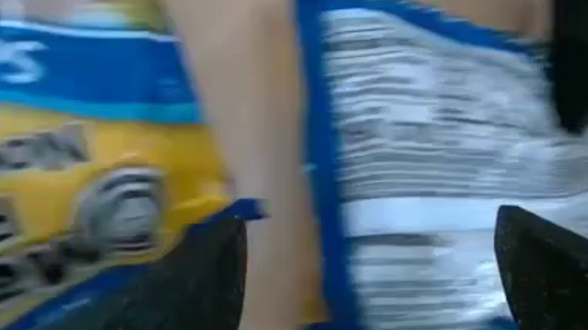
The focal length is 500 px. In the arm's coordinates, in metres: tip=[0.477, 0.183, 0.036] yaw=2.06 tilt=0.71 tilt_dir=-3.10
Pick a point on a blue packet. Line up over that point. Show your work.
Blue packet: at (460, 188)
Where the gripper would land: (307, 253)
Gap right in the picture ≈ 0.050 m
Gap up in the picture ≈ 0.021 m
Picture right, in the arm's axes = (cos(yaw), sin(yaw)) = (cos(2.06), sin(2.06)) = (-0.470, 0.883)
Picture up, in the arm's axes = (-sin(yaw), cos(yaw)) = (-0.883, -0.470)
Move = gap right · picture right + gap up · picture up = 0.050 · (-0.470, 0.883) + 0.021 · (-0.883, -0.470) = (-0.042, 0.034) m
Target = tip + move = (0.477, 0.183) + (-0.042, 0.034) = (0.435, 0.217) m
Length of the move = √((-0.042)² + 0.034²) = 0.054 m
Lined up to begin with (within 0.02 m)? 0.054 ≥ 0.02, so no
